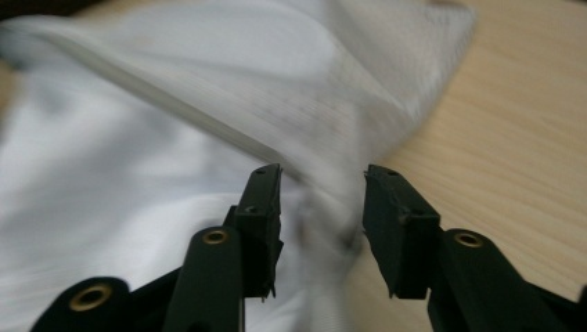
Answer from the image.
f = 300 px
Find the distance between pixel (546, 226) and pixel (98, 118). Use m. About 0.303 m apart.
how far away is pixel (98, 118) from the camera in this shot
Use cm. That's 22.5 cm.
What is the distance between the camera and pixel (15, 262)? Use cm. Roughly 18.1 cm from the viewpoint.
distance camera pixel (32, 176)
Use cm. It's roughly 20.4 cm from the lens.
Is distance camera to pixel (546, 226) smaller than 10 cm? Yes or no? No
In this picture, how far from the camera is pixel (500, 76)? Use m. Close to 0.231 m.
